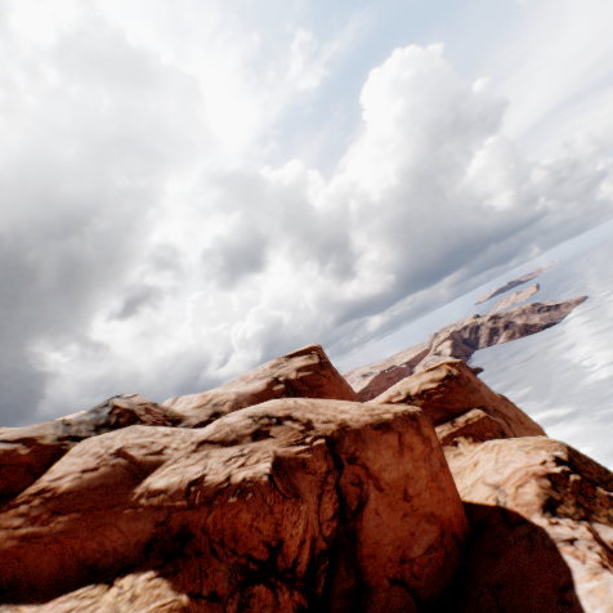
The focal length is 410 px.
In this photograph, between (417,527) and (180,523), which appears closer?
(180,523)

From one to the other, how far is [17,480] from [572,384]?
83475 mm

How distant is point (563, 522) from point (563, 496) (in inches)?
62.8

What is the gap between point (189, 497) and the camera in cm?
1666

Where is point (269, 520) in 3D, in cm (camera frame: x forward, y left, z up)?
(1591, 147, -869)

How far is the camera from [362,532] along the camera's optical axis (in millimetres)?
19295

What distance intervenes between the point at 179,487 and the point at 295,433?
246 inches

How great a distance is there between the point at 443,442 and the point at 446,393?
20.7 feet

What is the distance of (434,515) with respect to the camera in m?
21.3

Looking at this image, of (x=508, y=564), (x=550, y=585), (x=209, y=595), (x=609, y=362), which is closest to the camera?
(x=209, y=595)

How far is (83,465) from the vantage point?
18.8 meters

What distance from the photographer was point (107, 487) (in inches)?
694

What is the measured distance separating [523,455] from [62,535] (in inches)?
986

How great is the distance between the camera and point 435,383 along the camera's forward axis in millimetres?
43379

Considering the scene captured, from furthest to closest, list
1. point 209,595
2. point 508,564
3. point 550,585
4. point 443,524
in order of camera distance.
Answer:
point 443,524, point 508,564, point 550,585, point 209,595

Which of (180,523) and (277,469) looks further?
(277,469)

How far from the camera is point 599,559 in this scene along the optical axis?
1696 cm

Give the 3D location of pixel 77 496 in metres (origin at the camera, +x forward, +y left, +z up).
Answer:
(17.25, 9.95, -8.39)

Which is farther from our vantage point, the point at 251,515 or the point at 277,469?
the point at 277,469

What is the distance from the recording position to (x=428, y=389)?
42637mm

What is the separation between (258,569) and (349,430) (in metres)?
8.39

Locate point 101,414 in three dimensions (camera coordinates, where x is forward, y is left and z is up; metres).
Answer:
(23.47, 11.99, -6.45)

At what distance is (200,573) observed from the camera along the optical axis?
1462 centimetres
